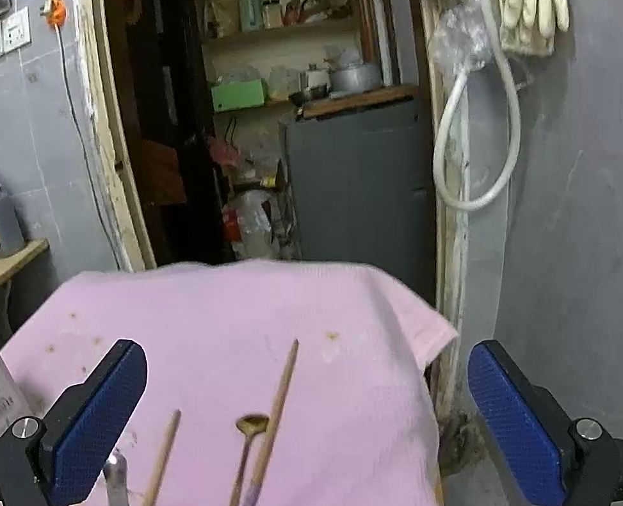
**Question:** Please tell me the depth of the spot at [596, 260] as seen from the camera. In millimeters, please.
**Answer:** 478 millimeters or so.

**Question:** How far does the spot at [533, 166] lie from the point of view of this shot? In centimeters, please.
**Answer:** Estimated at 63 centimeters.

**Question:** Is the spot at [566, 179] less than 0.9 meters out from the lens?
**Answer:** Yes

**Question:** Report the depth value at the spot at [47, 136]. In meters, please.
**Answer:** Depth: 0.70 meters.

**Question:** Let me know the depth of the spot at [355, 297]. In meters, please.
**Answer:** Roughly 0.46 meters.

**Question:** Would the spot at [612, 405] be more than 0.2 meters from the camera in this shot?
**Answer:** Yes

